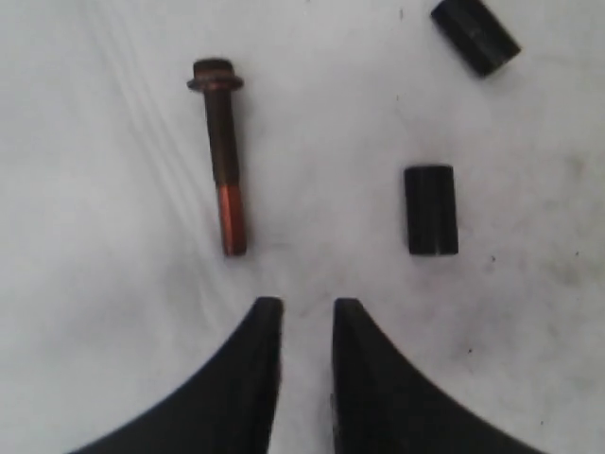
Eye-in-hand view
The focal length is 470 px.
(1) how wide would u say the black sleeve seen at [432, 211] is
Solution: 1.7 centimetres
(2) Distance from the black sleeve seen at [432, 211] to the rusty bolt seen at [224, 156]?
Solution: 7.8 centimetres
(3) I'd like the real length of the black sleeve seen at [432, 211], please.
Solution: 3.2 centimetres
(4) Range to the black sleeve seen at [432, 211]?
Solution: 16.9 centimetres
